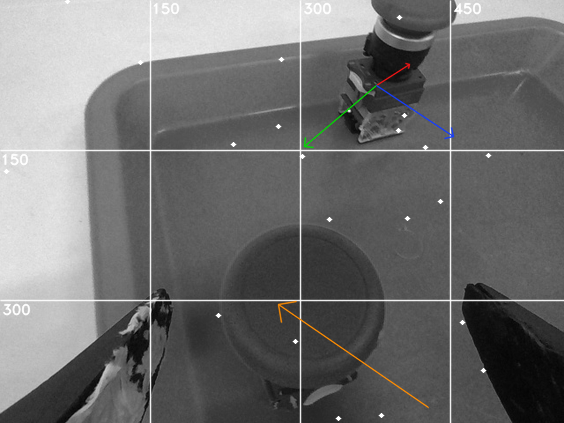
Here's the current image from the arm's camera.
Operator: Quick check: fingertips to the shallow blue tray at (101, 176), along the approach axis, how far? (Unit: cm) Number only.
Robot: 6
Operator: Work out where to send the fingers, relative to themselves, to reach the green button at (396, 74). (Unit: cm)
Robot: right: 5; up: 4; forward: 11
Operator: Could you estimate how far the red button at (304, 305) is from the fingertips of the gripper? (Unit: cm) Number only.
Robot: 2
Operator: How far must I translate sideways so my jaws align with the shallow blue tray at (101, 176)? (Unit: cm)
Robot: left: 9
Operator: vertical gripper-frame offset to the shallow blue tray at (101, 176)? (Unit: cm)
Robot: up: 1
